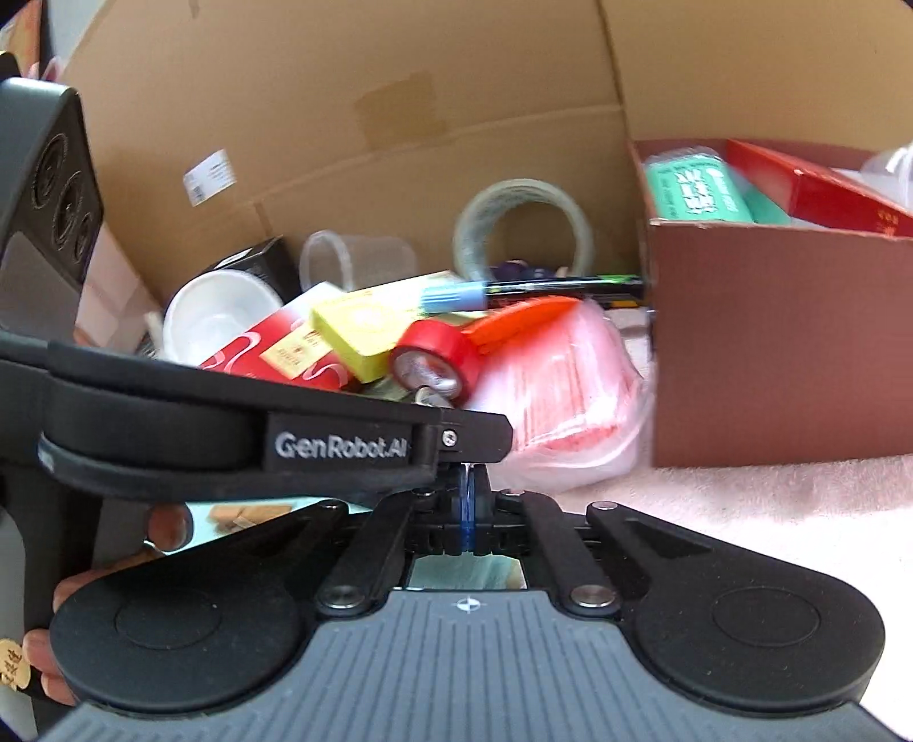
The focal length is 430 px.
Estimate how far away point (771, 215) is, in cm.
15.2
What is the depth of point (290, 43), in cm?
25.5
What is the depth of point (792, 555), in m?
0.112
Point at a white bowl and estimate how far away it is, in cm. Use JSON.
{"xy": [220, 305], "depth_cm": 33.9}
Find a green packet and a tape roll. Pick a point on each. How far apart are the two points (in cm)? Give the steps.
Green packet: pixel (692, 186), depth ≈ 18.4 cm
Tape roll: pixel (432, 354), depth ≈ 20.3 cm
Offset across the image ≈ 16.0 cm
Depth offset = 20.3 − 18.4 = 1.9 cm
Straight-line distance = √(offset across the image² + depth offset²) = √(16.0² + 1.9²) = 16.1 cm
